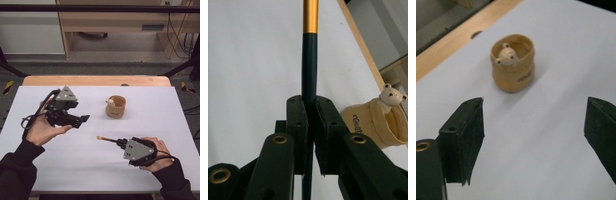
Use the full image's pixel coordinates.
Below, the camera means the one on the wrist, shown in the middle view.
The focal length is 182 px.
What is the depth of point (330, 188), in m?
0.241
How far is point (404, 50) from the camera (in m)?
1.302
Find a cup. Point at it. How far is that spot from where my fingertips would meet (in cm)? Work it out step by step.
Where the fingertips would meet: pixel (306, 110), depth ~ 11.2 cm
Cup: pixel (376, 125), depth ~ 25.5 cm
Ahead = object depth - fingertip depth = 25.5 - 11.2 = 14.3 cm
Right of the fingertips ~ 11.0 cm
Down from the fingertips ~ 3.0 cm
Distance = sqrt(ahead**2 + right**2 + down**2) = sqrt(14.3**2 + 11.0**2 + 3.0**2) = 18.3 cm
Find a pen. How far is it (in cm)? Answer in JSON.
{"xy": [310, 62], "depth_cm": 9.4}
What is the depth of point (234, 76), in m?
0.234
